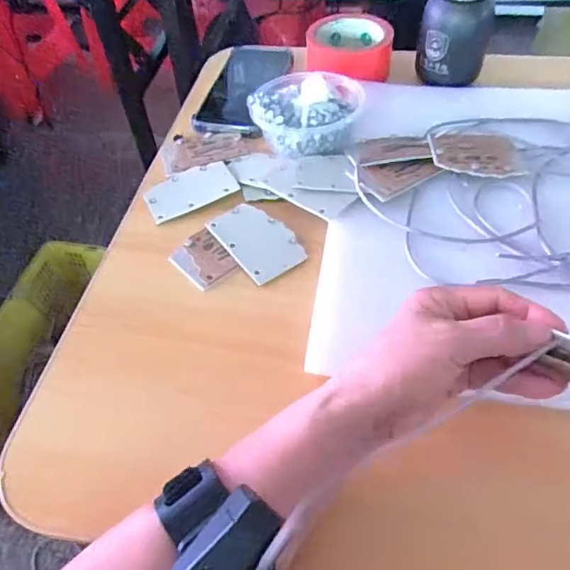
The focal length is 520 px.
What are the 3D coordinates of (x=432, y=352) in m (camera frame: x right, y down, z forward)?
(0.079, 0.037, 0.280)

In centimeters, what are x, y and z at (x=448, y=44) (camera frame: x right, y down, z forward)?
(17.2, -25.4, 54.7)

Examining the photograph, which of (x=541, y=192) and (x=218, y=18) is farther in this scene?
(x=218, y=18)

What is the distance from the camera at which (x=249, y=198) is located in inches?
19.36

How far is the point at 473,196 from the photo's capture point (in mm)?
461

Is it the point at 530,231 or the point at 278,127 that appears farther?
the point at 278,127

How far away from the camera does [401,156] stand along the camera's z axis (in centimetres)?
48.8

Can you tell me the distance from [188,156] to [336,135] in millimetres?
154

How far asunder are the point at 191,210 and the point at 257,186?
67mm

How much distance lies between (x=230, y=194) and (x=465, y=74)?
0.976ft

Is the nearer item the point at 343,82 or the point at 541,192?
the point at 541,192

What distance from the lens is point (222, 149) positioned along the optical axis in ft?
1.762

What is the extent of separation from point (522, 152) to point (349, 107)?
16.9 centimetres

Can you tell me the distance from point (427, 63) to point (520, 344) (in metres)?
0.406

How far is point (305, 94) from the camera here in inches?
19.38

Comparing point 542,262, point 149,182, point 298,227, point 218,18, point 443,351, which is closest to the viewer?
point 443,351

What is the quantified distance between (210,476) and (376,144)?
0.354m

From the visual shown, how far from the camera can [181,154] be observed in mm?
536

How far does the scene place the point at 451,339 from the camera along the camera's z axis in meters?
0.282

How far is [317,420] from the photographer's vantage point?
0.276 meters

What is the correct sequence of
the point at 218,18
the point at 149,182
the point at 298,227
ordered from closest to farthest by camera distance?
the point at 298,227 → the point at 149,182 → the point at 218,18

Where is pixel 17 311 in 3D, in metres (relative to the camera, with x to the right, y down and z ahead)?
(-0.518, 0.051, 1.005)

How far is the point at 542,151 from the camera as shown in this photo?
490 mm
